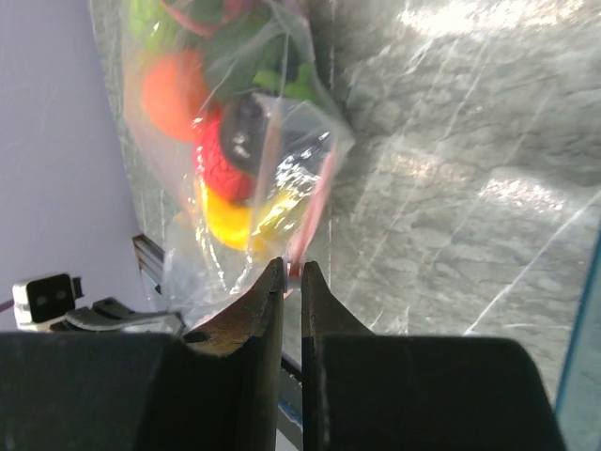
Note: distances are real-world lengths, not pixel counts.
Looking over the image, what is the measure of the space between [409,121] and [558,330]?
0.447 ft

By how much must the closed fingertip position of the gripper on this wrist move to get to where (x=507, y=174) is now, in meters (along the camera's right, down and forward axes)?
(0.105, -0.043, 0.034)

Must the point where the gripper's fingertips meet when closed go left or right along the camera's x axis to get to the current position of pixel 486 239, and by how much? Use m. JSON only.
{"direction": "right", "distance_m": 0.104}

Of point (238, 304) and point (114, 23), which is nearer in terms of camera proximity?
point (238, 304)

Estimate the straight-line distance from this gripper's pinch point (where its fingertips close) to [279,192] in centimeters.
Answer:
11.3

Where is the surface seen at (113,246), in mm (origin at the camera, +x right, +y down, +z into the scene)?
(-377, 45, 709)

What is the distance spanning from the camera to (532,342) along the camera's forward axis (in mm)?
200

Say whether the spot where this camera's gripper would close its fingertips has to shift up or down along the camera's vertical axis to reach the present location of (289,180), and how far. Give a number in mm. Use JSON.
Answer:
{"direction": "up", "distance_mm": 47}

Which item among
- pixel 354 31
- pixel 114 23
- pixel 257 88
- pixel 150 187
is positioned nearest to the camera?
pixel 354 31

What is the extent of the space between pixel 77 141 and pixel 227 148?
492mm

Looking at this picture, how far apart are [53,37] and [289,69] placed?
520mm

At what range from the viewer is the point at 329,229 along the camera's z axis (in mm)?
296

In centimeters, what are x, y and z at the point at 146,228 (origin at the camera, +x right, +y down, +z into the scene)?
(-29.5, 1.0, 66.9)

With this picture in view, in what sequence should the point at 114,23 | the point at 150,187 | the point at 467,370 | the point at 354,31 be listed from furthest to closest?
1. the point at 150,187
2. the point at 114,23
3. the point at 354,31
4. the point at 467,370

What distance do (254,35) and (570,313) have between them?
0.810 ft

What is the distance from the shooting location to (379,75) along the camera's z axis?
0.219 meters

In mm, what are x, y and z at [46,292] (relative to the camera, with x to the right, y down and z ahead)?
(-245, 65, 342)

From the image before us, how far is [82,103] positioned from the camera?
0.603 metres

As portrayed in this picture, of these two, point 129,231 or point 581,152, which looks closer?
point 581,152

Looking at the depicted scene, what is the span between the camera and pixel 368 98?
23.0cm

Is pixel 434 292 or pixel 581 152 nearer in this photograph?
pixel 581 152

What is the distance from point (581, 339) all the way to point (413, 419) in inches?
7.97

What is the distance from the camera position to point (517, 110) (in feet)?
0.560

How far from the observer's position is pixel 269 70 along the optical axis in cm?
24.3

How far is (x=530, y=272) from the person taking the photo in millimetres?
189

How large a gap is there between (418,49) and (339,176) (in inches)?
3.95

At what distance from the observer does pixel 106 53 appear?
0.543 meters
